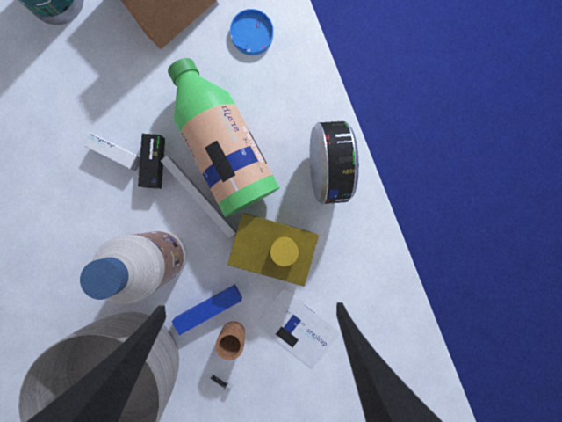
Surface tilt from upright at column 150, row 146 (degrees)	90
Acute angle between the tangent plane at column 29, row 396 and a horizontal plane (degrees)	90
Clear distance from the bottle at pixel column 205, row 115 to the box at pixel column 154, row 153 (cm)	2.5
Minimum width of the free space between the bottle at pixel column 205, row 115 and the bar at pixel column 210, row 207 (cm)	0.6
